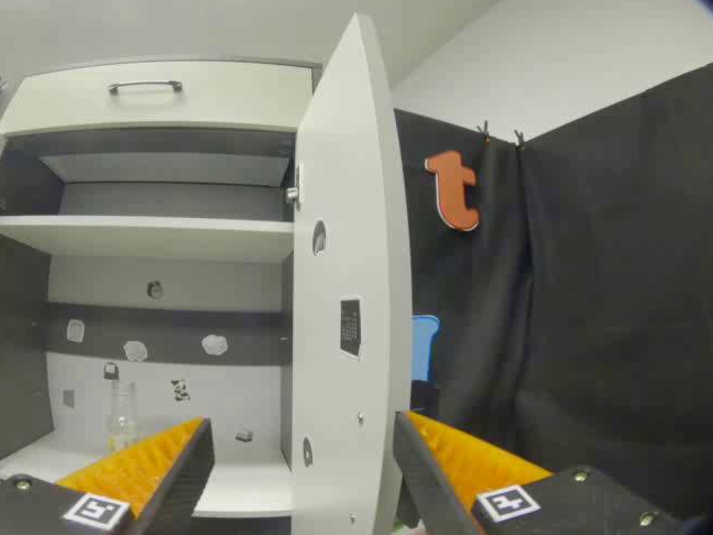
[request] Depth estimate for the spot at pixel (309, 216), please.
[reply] 37.8 cm
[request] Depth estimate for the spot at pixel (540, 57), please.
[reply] 118.3 cm
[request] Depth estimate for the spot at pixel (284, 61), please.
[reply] 51.1 cm
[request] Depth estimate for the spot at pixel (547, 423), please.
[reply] 87.1 cm
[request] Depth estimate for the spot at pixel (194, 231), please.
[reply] 42.4 cm
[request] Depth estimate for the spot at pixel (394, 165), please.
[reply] 20.9 cm
